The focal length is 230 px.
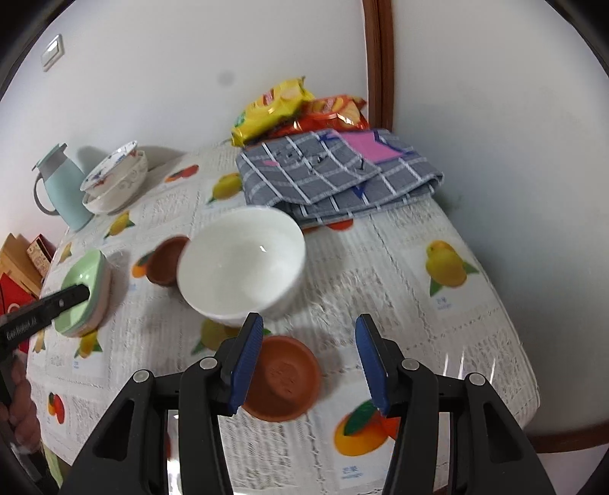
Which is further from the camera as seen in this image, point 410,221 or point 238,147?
point 238,147

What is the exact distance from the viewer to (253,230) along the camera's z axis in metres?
0.239

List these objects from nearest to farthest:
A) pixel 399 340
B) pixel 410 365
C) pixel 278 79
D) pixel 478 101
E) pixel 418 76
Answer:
pixel 410 365, pixel 399 340, pixel 478 101, pixel 418 76, pixel 278 79

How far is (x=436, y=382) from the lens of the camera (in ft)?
0.202

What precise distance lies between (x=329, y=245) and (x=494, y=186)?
29.7 cm

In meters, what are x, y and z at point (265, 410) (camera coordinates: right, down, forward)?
(-0.034, 0.115, 0.151)

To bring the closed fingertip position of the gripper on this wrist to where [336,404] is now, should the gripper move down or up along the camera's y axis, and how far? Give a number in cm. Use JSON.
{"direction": "down", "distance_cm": 8.4}

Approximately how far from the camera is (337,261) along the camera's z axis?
254 mm

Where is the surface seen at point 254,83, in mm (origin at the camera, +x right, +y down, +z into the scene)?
(-129, -413, 426)

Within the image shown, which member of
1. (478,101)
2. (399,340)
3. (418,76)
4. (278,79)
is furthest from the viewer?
(278,79)

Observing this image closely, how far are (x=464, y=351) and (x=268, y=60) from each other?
0.631 metres

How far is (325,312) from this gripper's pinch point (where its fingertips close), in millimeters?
93

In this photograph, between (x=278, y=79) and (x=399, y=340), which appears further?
(x=278, y=79)

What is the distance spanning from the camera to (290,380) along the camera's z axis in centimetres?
17.7

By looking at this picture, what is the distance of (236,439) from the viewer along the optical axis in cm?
15.4

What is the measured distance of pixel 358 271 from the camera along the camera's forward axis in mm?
242

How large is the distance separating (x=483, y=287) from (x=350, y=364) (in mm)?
170

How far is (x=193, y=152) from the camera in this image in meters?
0.492

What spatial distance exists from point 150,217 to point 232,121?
1.024ft

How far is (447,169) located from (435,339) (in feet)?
1.210

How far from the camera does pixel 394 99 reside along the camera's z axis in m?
0.470

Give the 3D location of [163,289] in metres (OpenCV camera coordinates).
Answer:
(-0.185, 0.039, 0.255)

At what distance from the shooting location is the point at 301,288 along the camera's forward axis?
240 millimetres

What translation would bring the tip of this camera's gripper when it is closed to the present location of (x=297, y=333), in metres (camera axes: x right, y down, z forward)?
(-0.013, 0.032, 0.082)

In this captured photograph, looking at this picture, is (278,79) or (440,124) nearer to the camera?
(440,124)

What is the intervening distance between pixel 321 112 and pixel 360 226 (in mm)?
265

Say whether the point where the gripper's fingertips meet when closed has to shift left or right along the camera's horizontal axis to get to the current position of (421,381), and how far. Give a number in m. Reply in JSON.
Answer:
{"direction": "right", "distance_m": 0.036}
